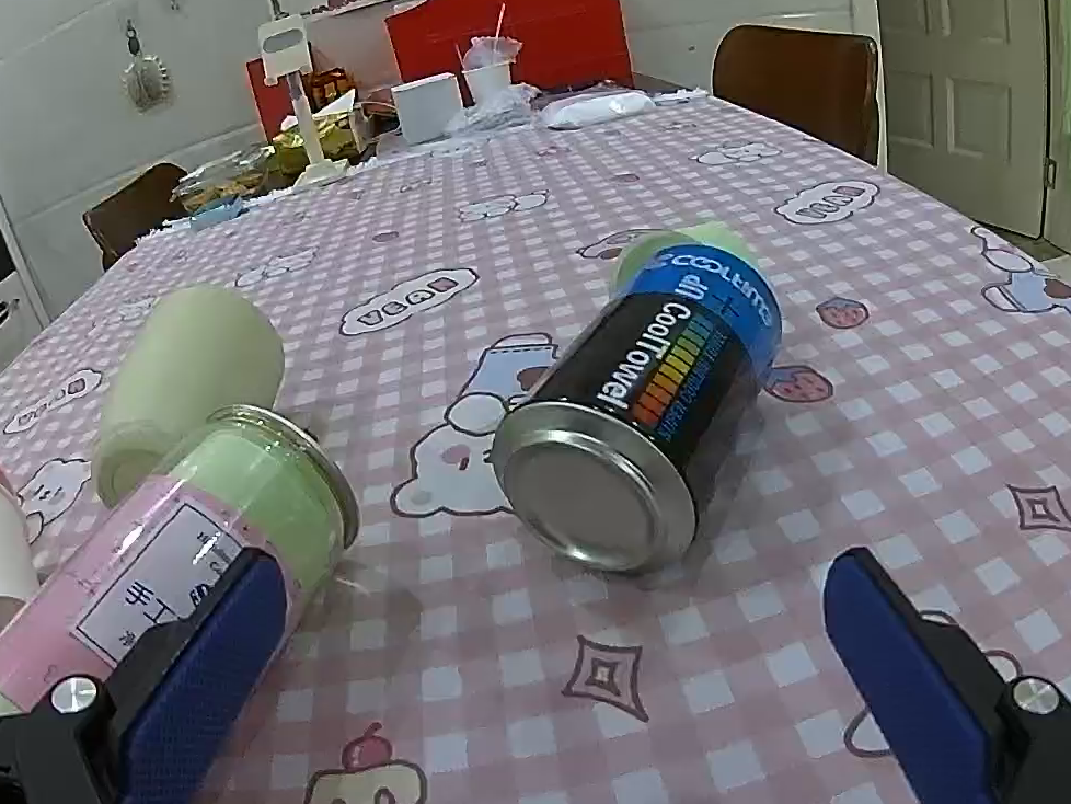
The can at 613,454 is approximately 56 millimeters in width.
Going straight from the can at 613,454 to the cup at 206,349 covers 190 millimeters.
